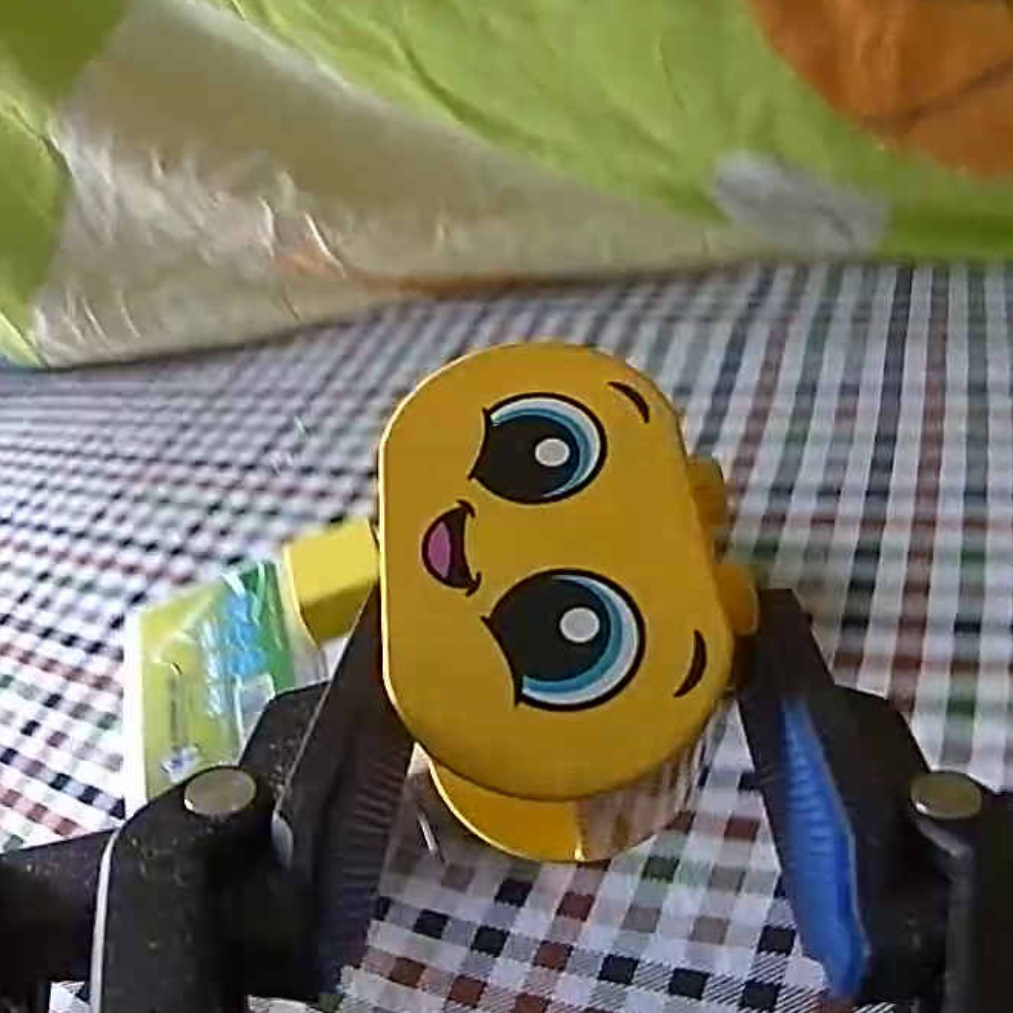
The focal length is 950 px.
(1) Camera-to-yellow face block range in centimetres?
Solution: The depth of the yellow face block is 9.8 centimeters.
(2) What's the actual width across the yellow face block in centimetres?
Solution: The real-world width of the yellow face block is close to 3.8 centimeters.
